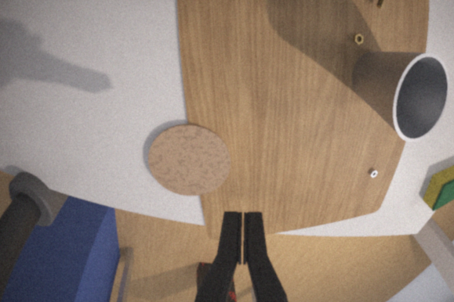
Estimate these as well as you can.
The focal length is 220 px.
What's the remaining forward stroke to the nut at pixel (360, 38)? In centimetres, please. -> About 13.0 centimetres along the axis.
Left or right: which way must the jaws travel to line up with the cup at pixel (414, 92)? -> It's right for the cup at pixel (414, 92).
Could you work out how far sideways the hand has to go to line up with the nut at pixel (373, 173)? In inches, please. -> From here, 7.2 inches to the right.
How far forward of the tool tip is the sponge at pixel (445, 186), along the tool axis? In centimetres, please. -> 10.5 centimetres ahead.
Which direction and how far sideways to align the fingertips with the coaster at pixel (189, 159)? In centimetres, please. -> Roughly 5.6 centimetres to the left for the coaster at pixel (189, 159).
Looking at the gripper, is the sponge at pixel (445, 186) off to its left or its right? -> Right, as far as I can tell.
